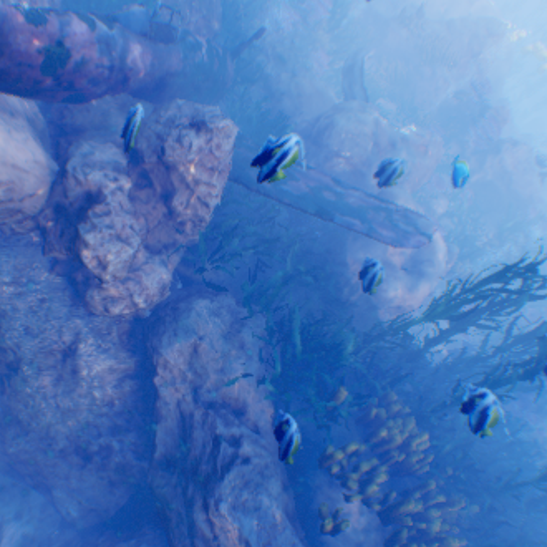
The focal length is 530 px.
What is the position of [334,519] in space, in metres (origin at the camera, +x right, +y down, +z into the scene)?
(0.91, 3.80, 7.95)

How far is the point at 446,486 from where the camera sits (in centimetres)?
1035

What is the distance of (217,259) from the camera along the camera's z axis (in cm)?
988

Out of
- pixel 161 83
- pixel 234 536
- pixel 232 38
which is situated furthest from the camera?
pixel 232 38

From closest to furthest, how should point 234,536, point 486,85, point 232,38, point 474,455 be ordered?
point 234,536
point 474,455
point 232,38
point 486,85

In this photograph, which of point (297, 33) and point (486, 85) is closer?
point (297, 33)

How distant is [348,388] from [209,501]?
12.9 feet

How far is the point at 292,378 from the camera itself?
965 centimetres

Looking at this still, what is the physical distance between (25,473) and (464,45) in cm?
2295

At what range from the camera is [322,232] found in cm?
1338

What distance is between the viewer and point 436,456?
1047 centimetres

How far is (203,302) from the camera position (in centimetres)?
931

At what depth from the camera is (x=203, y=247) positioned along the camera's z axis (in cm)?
958

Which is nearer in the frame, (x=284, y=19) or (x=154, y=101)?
(x=154, y=101)

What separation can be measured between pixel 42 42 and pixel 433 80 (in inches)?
744

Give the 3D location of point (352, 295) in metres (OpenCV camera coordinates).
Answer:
(1.75, 0.58, 12.50)

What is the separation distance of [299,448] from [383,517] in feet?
5.65

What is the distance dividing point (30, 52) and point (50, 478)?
7.33 m

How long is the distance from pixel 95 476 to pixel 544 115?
65642 mm

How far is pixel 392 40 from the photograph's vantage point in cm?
2338

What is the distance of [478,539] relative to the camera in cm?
982

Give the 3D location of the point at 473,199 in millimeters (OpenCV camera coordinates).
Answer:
(7751, -2765, 22331)

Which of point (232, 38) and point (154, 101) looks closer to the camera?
point (154, 101)
